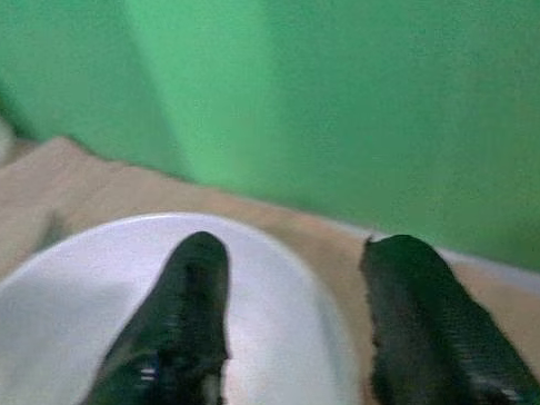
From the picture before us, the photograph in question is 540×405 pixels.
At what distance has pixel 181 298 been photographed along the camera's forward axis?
0.074 metres

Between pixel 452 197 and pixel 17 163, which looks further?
pixel 17 163

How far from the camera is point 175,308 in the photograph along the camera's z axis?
72 millimetres

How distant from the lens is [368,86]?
0.628 ft

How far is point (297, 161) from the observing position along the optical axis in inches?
9.68

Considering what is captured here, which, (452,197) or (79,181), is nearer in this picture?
(452,197)

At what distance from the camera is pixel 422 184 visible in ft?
0.692

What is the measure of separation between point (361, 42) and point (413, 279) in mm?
130

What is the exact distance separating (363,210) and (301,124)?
0.194 feet

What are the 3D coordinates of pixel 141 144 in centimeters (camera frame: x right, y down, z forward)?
(-9.0, -4.1, 31.6)

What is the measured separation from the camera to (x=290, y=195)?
0.270 m

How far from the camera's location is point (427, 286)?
0.242ft

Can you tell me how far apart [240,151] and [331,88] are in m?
0.081

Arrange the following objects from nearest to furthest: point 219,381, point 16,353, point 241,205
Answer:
point 219,381
point 16,353
point 241,205

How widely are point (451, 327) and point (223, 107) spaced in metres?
0.202

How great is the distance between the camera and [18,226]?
0.323 meters

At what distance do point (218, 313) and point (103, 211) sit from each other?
26.3 cm

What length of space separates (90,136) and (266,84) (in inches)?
7.36

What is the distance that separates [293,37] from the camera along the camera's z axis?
0.195 metres

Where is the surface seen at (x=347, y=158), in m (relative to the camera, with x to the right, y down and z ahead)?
(0.038, -0.022, 0.225)

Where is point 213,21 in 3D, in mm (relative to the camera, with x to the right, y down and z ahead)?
(-26, -84, 212)

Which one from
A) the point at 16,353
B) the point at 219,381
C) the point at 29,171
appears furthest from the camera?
the point at 29,171

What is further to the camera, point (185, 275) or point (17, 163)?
point (17, 163)
